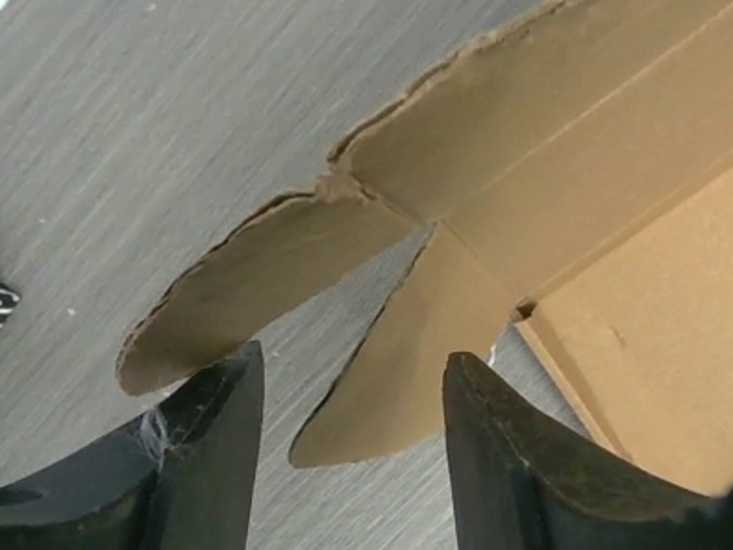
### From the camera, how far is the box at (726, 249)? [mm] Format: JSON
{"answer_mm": 337}

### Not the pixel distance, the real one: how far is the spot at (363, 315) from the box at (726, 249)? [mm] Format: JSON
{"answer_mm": 175}

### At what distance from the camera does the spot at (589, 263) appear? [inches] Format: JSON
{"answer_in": 13.6}

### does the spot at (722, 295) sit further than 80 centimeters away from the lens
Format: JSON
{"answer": false}

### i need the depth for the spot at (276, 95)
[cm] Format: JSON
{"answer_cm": 37.7}

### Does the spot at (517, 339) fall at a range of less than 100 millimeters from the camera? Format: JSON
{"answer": false}

